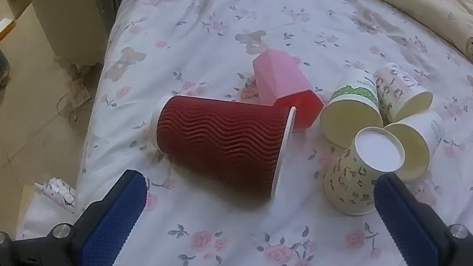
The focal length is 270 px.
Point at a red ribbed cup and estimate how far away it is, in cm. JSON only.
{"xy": [234, 144], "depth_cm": 21.7}
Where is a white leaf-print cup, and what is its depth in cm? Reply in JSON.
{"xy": [402, 97], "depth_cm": 29.4}
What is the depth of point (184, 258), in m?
0.193
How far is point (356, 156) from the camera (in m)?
0.222
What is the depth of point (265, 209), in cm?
24.3
